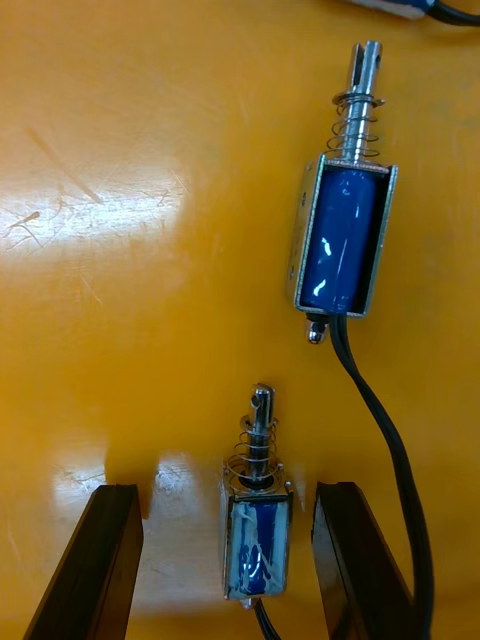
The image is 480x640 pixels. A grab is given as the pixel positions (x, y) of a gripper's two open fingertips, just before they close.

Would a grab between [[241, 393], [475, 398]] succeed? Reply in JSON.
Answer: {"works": true}

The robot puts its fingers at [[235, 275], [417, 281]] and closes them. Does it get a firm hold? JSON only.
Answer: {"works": true}

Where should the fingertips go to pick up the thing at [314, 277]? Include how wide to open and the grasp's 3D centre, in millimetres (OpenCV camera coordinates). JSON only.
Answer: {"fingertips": [[237, 292], [420, 281]], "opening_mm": 40, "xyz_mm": [21, -5, 86]}

